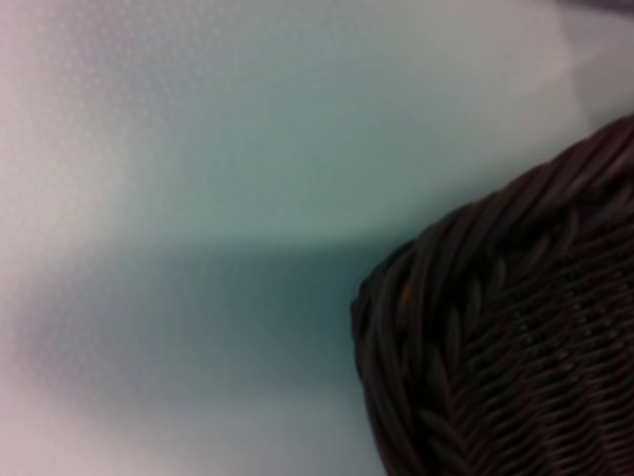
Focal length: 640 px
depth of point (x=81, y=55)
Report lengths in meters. 0.189 m
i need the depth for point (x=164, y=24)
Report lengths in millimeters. 191 mm
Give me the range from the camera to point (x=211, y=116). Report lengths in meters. 0.201 m
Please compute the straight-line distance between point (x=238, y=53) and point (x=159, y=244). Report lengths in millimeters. 67 mm
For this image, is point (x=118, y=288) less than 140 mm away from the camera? No
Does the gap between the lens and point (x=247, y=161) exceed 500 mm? No
